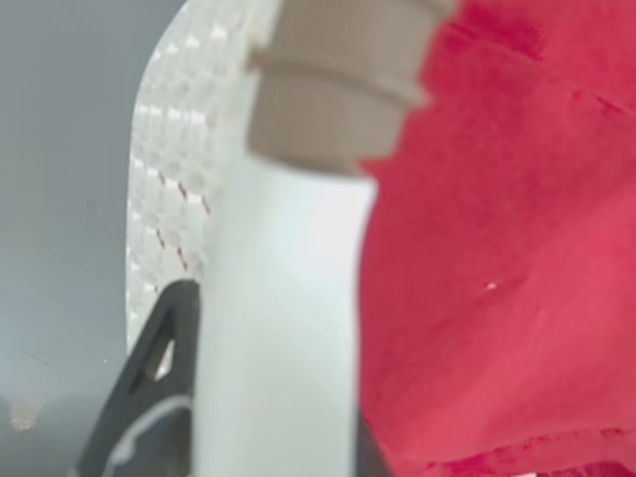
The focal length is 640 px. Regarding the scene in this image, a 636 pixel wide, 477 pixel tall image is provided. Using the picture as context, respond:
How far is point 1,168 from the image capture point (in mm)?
319

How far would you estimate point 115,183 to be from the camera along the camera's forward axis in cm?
35.0

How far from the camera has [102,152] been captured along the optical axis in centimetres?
34.2

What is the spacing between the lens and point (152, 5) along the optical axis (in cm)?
32.6
